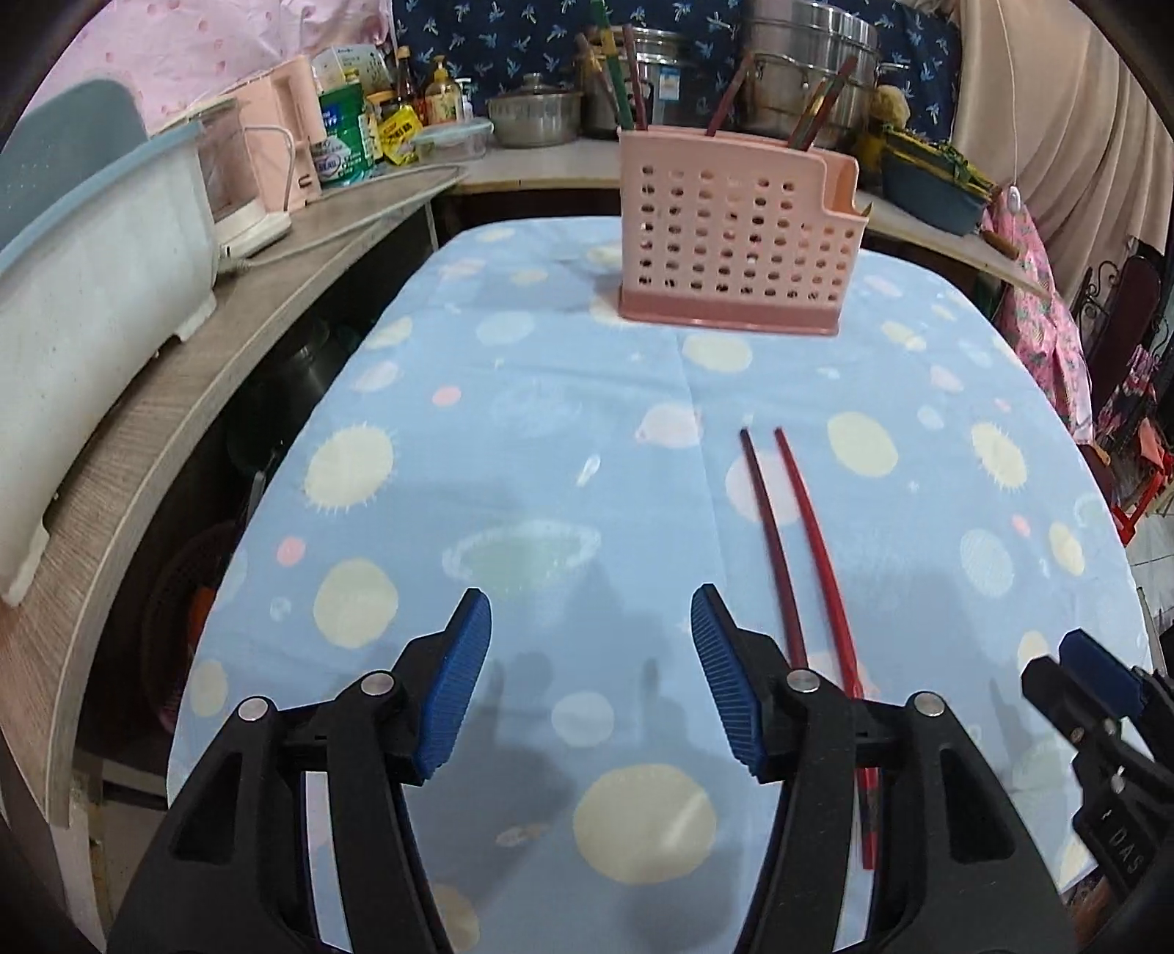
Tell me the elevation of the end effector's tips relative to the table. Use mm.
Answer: 62 mm
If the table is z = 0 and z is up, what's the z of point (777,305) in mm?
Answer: 23 mm
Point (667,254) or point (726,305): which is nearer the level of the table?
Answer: point (726,305)
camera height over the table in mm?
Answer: 186 mm
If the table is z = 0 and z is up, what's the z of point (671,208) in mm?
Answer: 89 mm
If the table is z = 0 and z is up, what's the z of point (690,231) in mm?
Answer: 75 mm
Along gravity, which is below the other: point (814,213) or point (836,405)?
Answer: point (836,405)
